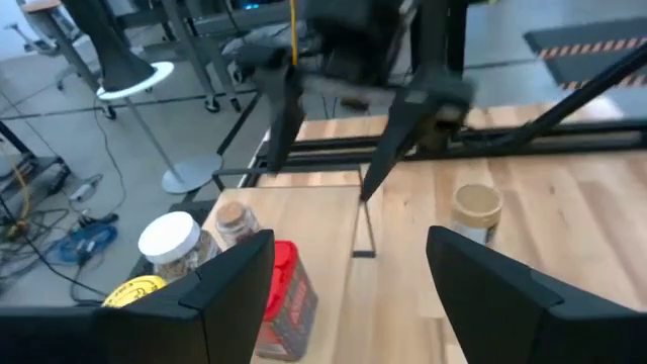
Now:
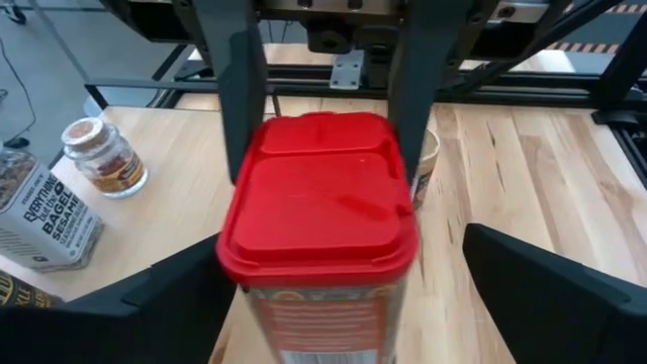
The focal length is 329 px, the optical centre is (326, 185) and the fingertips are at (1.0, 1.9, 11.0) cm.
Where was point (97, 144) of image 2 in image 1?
[240, 220]
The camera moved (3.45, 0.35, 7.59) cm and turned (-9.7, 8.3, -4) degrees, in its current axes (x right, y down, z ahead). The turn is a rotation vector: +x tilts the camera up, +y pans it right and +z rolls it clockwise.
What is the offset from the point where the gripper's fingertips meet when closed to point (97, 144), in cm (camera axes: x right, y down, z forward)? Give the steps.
Match in image 1: (240, 220)
Lens distortion: small
With the camera's turn undone = (240, 220) rotated by (9.7, -8.3, 4) degrees = (186, 156)
Parallax in x = 186 - 97 = 89 px
Pixels from centre = 186 - 326 = -140 px
Depth = (focal length · move right - pixels from centre · move ahead) / parallax = (329 · 3.45 - (-140) · 7.59) / 89 = (1135.05 - (-1062.6)) / 89 = 2197.65 / 89 = 24.7 cm
Right of the camera ≈ -17.4 cm
Down from the camera ≈ -3.1 cm
Offset = (right, down, depth) - fingertips = (-17.4, -3.1, 24.7) - (1.0, 1.9, 11.0) = (-18.4, -5.0, 13.7) cm
Would closing now pinch that exact spot? no
